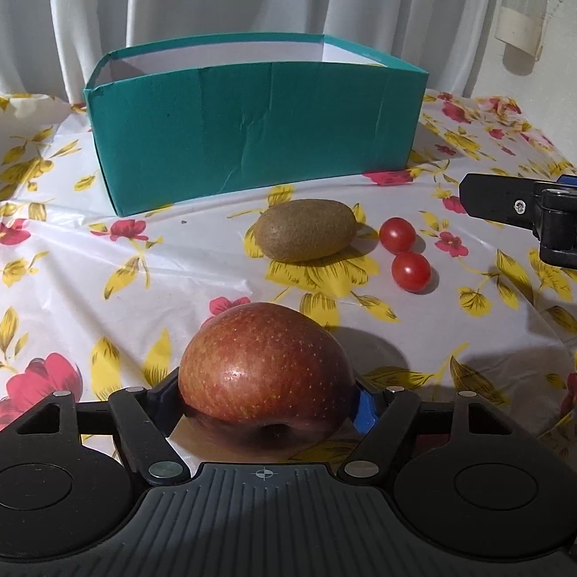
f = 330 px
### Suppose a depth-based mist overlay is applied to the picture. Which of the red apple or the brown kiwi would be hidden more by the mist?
the brown kiwi

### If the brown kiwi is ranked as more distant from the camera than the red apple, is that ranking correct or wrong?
correct

